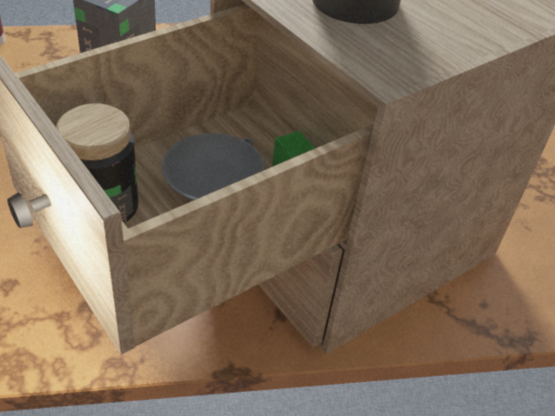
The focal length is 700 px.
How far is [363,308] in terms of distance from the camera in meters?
0.72

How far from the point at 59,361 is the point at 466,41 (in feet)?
1.61

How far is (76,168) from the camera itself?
17.68 inches

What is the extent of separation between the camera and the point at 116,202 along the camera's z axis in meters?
0.58

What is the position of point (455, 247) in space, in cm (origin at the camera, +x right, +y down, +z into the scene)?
(19.1, 4.2, 76.7)

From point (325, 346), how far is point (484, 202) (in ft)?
0.72

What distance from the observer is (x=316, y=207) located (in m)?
0.56

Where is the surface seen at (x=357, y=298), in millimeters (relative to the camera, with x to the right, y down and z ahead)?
(79, 89, 697)

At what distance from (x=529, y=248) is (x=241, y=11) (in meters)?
0.46

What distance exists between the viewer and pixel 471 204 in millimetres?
719

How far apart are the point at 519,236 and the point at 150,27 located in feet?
1.70

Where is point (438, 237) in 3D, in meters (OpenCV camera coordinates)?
(0.163, 0.030, 0.722)

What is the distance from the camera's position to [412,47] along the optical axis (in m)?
0.57

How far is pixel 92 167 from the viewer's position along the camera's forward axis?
55.1cm

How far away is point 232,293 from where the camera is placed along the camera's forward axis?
569 millimetres

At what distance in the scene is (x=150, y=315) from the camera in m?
0.52
